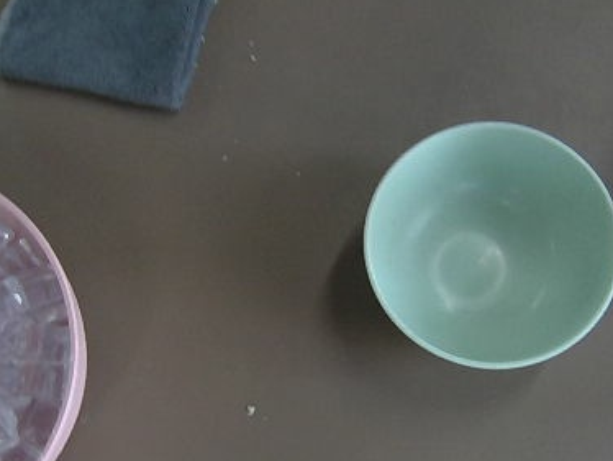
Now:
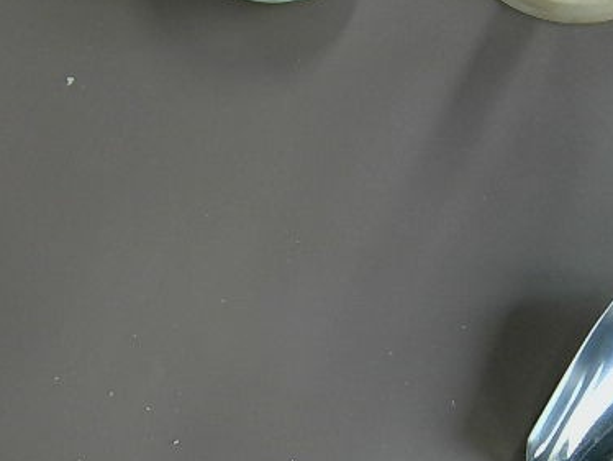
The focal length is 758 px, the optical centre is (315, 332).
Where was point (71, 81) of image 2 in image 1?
[252, 410]
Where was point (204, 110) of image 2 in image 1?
[392, 454]
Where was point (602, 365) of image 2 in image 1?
out of view
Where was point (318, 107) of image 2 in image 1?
[513, 458]
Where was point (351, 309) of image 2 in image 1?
out of view
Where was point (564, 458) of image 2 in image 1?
out of view
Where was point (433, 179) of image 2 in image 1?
out of view
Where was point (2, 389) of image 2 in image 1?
out of view
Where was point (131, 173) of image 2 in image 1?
out of view
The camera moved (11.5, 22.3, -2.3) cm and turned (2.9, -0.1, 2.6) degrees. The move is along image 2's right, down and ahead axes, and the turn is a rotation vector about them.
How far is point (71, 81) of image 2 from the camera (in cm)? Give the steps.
Match in image 1: (252, 410)
Lens distortion: small
Corrected for the turn = (252, 410) rotated by (-2.9, 0.1, -2.6) degrees = (257, 452)
Shift in y = 452 - 81 = 371 px
Pixels from centre = 452 - 332 = 120 px
Depth = (focal length * move down - pixels from centre * move ahead) / shift = (758 * 22.3 - 120 * (-2.3)) / 371 = (16903.4 - (-276)) / 371 = 17179.4 / 371 = 46.3 cm
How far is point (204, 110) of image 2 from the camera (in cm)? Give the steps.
Match in image 1: (392, 454)
Lens distortion: small
Corrected for the turn = (392, 454) rotated by (-2.9, 0.1, -2.6) degrees = (400, 490)
Shift in y = 490 - 110 = 380 px
Pixels from centre = 490 - 332 = 158 px
Depth = (focal length * move down - pixels from centre * move ahead) / shift = (758 * 22.3 - 158 * (-2.3)) / 380 = (16903.4 - (-363.4)) / 380 = 17266.8 / 380 = 45.4 cm
